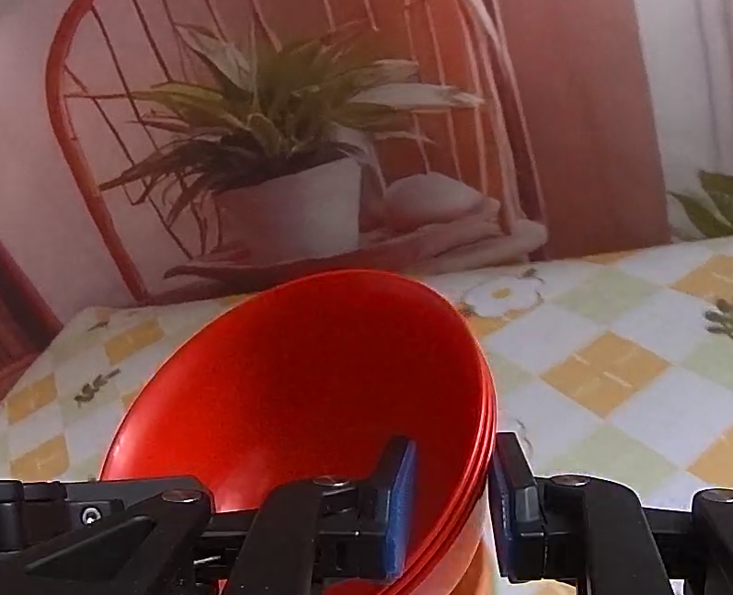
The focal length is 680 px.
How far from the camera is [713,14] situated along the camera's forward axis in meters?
0.48

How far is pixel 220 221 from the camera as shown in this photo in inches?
26.20

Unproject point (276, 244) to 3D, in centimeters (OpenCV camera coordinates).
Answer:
(-8.9, -5.2, 66.7)

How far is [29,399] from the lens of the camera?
58.1cm

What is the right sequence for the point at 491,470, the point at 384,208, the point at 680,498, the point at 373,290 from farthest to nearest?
the point at 384,208 > the point at 680,498 > the point at 373,290 > the point at 491,470

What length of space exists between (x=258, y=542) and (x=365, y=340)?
11.4 centimetres

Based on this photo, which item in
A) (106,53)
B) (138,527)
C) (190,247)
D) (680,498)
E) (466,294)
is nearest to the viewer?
(138,527)

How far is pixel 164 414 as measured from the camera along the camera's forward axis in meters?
0.20

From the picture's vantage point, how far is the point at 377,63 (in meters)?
0.55

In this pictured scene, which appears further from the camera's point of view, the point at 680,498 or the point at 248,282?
the point at 248,282

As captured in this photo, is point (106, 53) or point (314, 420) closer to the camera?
point (314, 420)

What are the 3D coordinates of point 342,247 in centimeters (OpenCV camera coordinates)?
(-2.3, -4.7, 65.3)

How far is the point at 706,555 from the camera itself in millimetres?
76

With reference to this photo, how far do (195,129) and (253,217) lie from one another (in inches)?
4.16

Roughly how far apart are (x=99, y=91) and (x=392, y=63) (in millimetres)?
266

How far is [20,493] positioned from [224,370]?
83mm

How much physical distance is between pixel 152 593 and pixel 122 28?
564mm

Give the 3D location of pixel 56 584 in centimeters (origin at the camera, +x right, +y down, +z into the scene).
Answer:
(-3.5, 3.1, 6.5)

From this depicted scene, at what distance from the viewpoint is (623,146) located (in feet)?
1.84

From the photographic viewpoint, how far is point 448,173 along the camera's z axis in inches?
23.94

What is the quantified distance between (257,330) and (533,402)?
224 millimetres

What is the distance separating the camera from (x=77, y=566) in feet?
0.25

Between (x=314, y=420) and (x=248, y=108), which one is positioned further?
(x=248, y=108)
